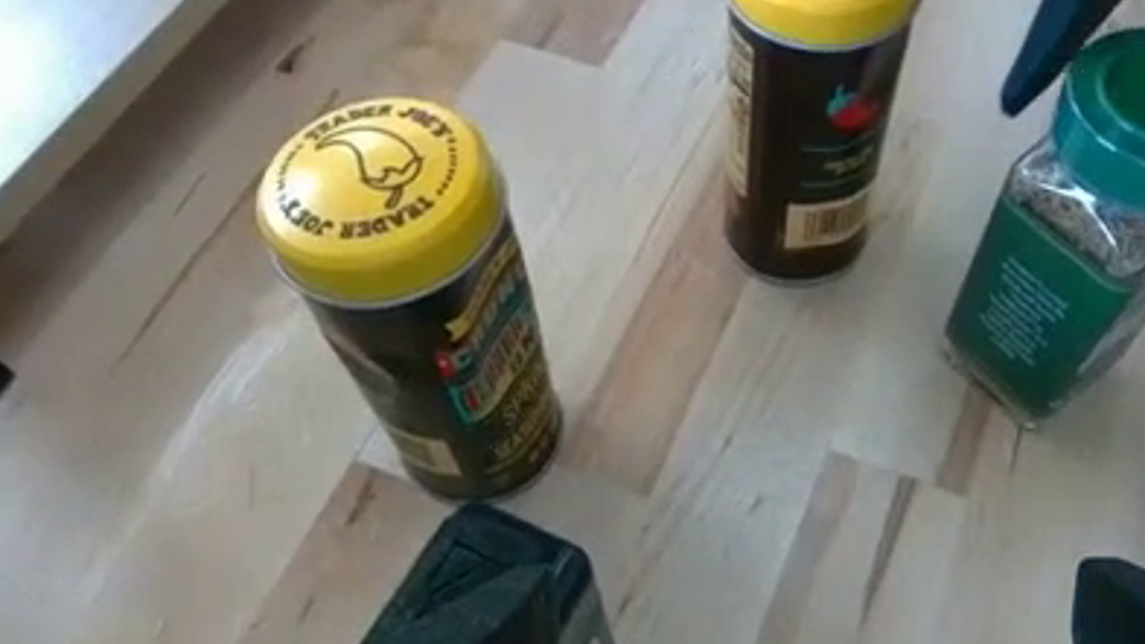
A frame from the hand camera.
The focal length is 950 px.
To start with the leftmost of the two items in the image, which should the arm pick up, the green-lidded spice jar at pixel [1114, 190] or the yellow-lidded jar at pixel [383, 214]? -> the yellow-lidded jar
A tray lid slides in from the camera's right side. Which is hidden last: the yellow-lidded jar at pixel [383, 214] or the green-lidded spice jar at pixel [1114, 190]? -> the yellow-lidded jar
